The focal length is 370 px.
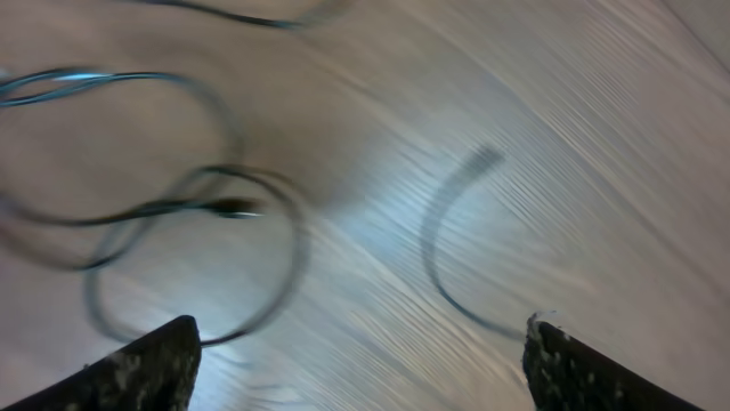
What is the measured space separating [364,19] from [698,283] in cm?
45.9

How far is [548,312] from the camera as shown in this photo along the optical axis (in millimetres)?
396

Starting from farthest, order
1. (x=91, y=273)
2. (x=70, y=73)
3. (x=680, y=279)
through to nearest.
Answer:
(x=680, y=279) → (x=91, y=273) → (x=70, y=73)

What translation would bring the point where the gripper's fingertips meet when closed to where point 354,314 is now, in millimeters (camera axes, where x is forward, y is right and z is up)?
(281, -11, -76)

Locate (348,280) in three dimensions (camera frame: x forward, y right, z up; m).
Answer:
(0.372, -0.017, -0.074)

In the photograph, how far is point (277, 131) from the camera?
0.348 meters

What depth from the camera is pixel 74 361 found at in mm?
357

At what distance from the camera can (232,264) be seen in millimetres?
359

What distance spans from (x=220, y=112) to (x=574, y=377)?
342 millimetres

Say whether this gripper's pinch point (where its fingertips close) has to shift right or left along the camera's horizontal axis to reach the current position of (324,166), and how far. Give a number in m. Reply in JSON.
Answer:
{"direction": "left", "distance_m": 0.038}

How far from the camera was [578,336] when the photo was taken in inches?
15.88

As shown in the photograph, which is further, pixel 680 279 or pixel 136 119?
pixel 680 279

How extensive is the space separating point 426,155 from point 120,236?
30.1cm

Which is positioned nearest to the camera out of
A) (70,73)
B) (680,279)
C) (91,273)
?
(70,73)

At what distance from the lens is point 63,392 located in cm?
5.7

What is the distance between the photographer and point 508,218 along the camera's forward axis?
37.9cm

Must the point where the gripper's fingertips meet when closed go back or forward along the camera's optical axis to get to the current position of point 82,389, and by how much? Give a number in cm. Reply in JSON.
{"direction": "back", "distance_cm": 3.7}

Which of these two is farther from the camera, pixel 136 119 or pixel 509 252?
pixel 509 252

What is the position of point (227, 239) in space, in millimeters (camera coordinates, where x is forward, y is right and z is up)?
(356, -133, -31)

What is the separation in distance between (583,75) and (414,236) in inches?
9.20

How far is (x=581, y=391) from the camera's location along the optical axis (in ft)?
0.235

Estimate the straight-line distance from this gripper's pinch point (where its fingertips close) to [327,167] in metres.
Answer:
0.273

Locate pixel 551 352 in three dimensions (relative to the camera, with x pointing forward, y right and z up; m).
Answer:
(0.082, 0.041, -0.032)

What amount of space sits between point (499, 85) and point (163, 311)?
395 mm

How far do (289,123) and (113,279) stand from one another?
0.224 metres

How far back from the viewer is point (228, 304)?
14.32 inches

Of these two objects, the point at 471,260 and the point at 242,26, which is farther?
the point at 471,260
